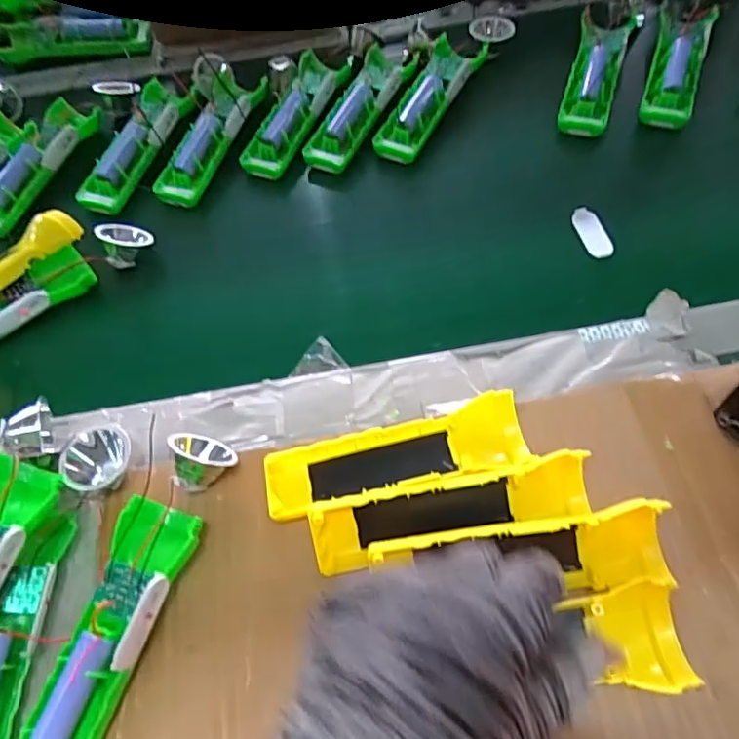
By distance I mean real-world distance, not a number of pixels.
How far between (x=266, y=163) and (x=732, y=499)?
0.450 m

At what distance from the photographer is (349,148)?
1.768ft

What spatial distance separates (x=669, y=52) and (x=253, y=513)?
569 mm

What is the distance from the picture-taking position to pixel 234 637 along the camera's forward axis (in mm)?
336

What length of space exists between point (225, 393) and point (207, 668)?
0.179 m

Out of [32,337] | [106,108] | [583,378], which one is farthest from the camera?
[106,108]

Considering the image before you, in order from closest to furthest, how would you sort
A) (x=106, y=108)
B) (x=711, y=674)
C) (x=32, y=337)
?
(x=711, y=674), (x=32, y=337), (x=106, y=108)

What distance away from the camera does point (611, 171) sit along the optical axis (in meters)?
0.557

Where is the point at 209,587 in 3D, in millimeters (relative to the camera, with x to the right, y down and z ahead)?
(-96, 130, 350)

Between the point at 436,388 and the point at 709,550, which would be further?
the point at 436,388

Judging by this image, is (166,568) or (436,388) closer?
(166,568)

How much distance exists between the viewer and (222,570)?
0.357 m

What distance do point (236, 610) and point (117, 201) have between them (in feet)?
1.242

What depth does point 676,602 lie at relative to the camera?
1.070ft

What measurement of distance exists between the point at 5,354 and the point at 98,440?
0.177 metres

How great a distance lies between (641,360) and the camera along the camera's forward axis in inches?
16.24

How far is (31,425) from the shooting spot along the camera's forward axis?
0.371 meters

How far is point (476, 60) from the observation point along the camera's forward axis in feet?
1.904

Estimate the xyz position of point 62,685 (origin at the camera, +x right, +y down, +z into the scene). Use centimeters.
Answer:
(-15.9, 16.4, 30.4)

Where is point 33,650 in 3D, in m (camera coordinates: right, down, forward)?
(-0.191, 0.160, 0.334)

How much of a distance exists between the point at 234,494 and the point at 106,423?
11.2 centimetres

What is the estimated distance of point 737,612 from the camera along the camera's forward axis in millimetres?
321

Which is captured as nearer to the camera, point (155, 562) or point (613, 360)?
point (155, 562)
